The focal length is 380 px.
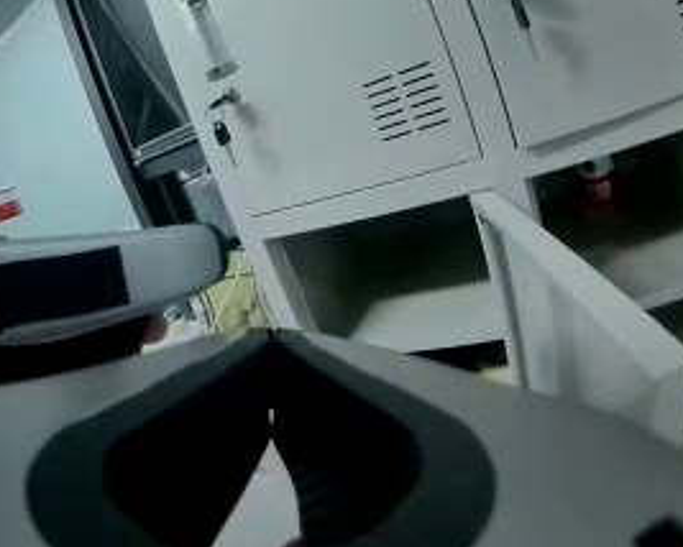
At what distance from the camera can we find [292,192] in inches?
16.30

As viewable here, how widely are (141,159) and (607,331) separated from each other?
1.524 m

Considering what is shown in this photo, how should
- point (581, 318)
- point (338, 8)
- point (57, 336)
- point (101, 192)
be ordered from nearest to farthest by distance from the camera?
point (57, 336), point (581, 318), point (338, 8), point (101, 192)

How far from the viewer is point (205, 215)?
5.267 ft

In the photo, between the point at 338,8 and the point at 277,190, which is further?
the point at 277,190

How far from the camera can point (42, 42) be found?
1199mm

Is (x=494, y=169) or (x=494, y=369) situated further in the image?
(x=494, y=369)

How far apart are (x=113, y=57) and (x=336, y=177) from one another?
4.605 feet

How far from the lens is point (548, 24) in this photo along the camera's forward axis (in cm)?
26.1

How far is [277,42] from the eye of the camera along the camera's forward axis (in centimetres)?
32.8

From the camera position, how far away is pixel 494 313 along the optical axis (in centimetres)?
53.9

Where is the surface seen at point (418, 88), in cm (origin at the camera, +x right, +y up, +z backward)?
(7.5, 16.3, -32.5)

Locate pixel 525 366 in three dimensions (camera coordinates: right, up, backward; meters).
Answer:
(0.207, -0.112, -0.449)

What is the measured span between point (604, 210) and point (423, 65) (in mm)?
449

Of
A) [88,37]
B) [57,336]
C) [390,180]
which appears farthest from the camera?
[88,37]

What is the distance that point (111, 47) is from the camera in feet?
3.842

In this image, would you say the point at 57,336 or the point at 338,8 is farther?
the point at 338,8

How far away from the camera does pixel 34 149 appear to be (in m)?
1.529

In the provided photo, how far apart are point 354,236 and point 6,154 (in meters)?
2.142

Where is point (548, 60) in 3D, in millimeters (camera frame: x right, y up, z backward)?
(181, 163, -277)

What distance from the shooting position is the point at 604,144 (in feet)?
1.020

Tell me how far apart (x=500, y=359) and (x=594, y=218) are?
284mm

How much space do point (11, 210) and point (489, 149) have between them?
1419 millimetres
